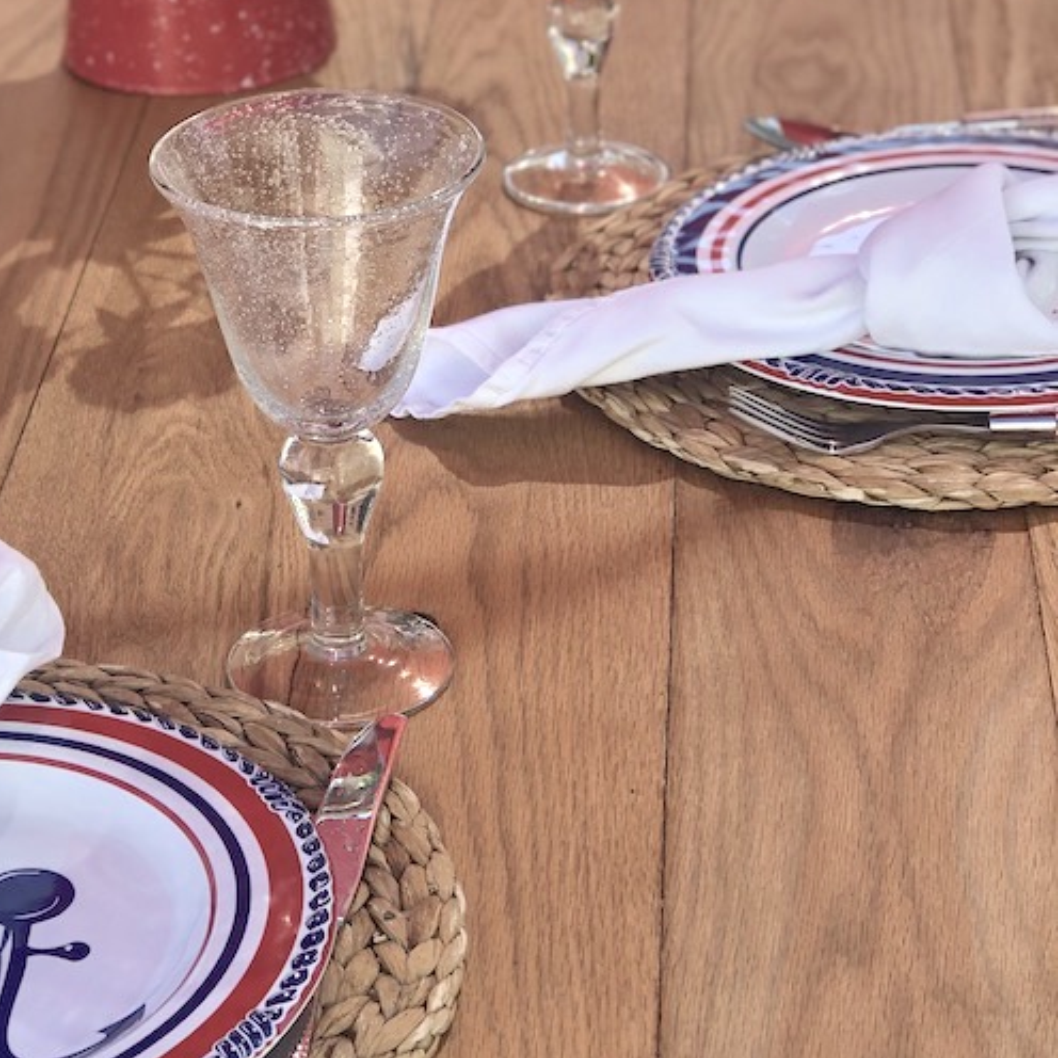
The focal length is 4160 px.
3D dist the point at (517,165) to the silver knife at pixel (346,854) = 0.56 m
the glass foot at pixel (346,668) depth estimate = 1.43 m
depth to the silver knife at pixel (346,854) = 1.30 m
